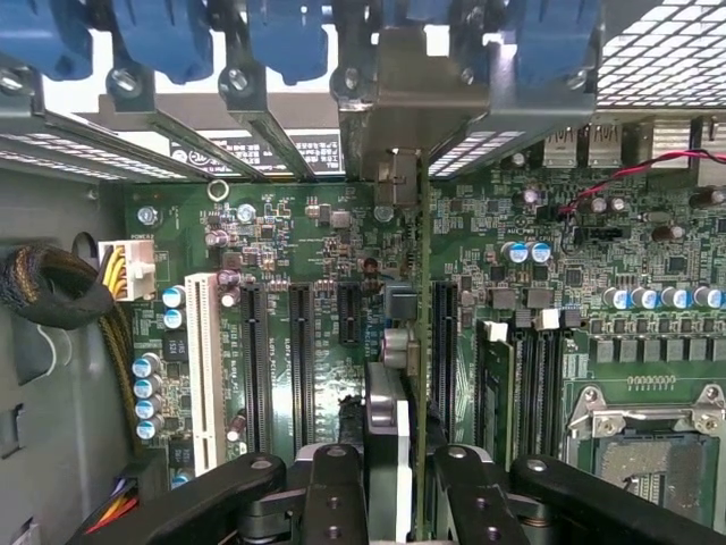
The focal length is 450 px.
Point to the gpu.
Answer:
(390, 375)

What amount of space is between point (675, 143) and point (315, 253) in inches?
5.63

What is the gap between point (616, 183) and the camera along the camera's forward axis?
0.621 feet

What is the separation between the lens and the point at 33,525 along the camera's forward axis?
14.5 centimetres

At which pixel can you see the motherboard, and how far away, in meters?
(307, 239), 0.190 meters

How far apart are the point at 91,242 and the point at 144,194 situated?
2.8 cm

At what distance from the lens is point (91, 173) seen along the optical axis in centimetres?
15.1

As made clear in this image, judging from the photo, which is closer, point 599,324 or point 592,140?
point 592,140

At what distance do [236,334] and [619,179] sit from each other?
17.7cm

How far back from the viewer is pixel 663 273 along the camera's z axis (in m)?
0.195

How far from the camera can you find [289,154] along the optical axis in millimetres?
134

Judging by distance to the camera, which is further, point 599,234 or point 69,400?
point 599,234

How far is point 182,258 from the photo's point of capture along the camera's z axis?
0.621 feet

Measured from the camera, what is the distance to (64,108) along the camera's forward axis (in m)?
0.083

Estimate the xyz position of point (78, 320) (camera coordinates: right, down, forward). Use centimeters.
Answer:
(-9.0, 1.4, 14.0)

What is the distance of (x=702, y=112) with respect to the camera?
0.155 metres

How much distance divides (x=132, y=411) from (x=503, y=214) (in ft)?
0.598

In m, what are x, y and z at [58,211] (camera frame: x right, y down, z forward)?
(-0.108, -0.023, 0.157)

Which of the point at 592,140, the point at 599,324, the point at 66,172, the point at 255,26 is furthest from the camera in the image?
the point at 599,324
